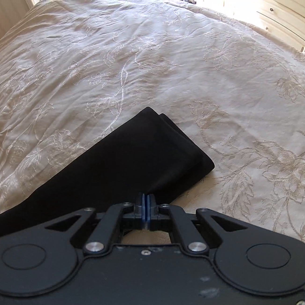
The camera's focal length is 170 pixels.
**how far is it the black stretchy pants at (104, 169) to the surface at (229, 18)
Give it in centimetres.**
55.9 cm

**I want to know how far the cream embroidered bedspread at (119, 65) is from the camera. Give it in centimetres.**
28.7 cm

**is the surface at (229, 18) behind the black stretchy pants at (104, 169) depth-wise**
Yes

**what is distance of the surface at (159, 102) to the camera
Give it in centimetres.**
23.4 cm

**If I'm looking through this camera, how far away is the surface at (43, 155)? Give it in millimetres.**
225 mm

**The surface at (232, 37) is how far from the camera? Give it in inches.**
10.7 in

